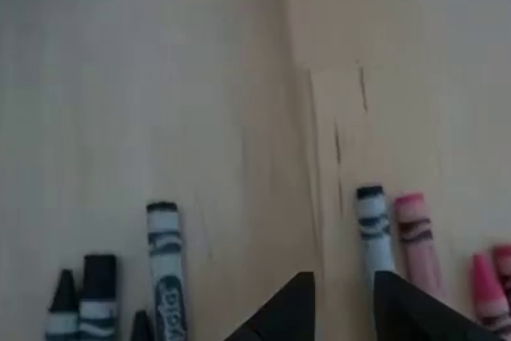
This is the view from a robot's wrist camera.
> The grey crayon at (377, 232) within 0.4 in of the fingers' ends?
no
